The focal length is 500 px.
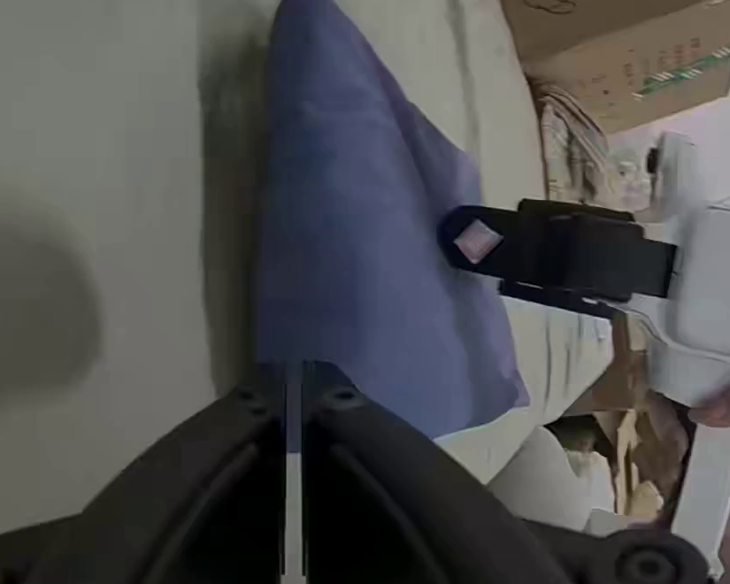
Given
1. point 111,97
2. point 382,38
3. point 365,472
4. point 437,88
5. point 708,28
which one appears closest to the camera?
point 365,472

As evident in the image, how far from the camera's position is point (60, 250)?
12.1 centimetres

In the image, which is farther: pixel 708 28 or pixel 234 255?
pixel 708 28

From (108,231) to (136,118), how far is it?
0.135 ft

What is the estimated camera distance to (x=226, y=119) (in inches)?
7.21

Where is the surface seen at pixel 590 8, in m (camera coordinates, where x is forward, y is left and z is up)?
(0.807, -0.458, 0.511)

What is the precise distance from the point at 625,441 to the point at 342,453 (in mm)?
1632

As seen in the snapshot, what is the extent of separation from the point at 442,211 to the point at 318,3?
136mm

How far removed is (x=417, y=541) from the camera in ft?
0.22

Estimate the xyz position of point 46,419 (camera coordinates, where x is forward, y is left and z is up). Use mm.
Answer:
(112, 79, -38)

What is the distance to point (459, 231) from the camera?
268mm

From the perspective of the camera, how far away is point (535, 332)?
54.2cm

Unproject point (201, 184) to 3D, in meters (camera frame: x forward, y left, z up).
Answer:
(0.169, 0.058, 0.037)

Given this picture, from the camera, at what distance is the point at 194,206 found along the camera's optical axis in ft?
0.54

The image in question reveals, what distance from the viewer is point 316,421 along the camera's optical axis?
0.09 meters

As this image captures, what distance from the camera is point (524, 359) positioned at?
0.49 meters

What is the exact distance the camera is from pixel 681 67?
0.91m

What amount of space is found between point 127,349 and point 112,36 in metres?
0.10

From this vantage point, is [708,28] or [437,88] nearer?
[437,88]

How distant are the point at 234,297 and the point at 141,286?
39 mm

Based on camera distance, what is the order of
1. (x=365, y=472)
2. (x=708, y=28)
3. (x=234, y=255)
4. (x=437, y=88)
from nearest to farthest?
(x=365, y=472)
(x=234, y=255)
(x=437, y=88)
(x=708, y=28)

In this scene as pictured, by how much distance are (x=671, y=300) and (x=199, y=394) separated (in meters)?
0.20

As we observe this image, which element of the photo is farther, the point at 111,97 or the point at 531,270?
the point at 531,270
